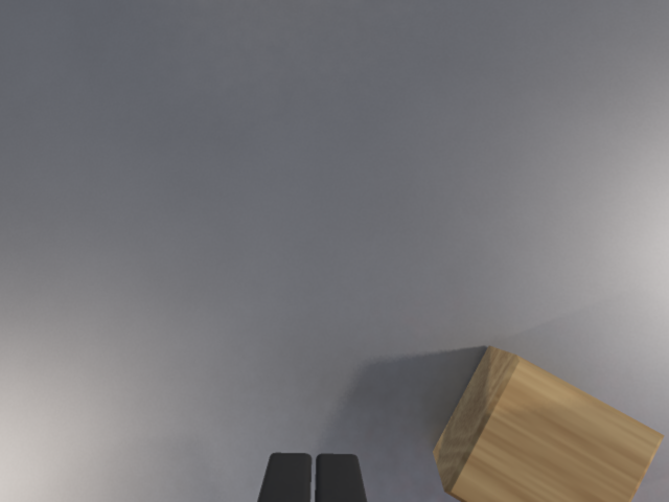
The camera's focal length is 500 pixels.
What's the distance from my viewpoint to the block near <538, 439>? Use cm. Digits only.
10.5
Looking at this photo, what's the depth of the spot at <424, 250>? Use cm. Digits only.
14.5
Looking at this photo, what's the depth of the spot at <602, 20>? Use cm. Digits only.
14.7
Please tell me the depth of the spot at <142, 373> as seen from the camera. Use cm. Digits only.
15.0
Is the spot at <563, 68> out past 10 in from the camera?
No
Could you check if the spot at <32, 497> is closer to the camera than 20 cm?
Yes
